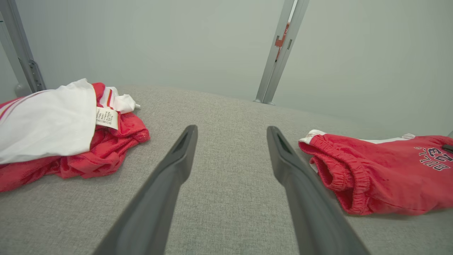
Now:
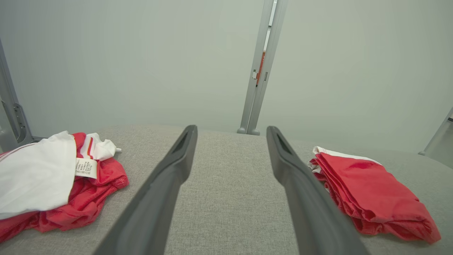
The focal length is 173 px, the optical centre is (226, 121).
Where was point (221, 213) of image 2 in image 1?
[244, 174]
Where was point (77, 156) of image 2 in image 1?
[97, 105]
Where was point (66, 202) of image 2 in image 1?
[87, 149]
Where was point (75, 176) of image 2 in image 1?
[96, 125]
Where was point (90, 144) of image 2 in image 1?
[110, 96]
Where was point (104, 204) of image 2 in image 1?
[126, 156]
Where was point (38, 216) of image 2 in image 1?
[59, 162]
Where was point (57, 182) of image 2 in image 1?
[78, 128]
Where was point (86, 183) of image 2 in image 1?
[107, 134]
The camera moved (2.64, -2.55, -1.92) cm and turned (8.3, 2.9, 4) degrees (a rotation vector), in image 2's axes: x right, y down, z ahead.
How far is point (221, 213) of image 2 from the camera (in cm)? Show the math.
Same point in image 1: (244, 174)
Lens distortion: small
Without the rotation = (244, 174) rotated by (-8.3, -2.9, -4) degrees = (241, 201)
Disparity in x = 241 − 221 = 20 px
Pixels from centre = 241 − 226 = 15 px
Depth = (focal length × move right − pixels from centre × move ahead) ÷ disparity = (173 × 2.64 − 15 × (-1.92)) ÷ 20 = (456.72 − (-28.8)) ÷ 20 = 485.52 ÷ 20 = 24.3 cm
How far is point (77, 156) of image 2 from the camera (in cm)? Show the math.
Same point in image 1: (97, 105)
Lens distortion: too large to triangulate
Depth by eye ≈ 23.8 cm
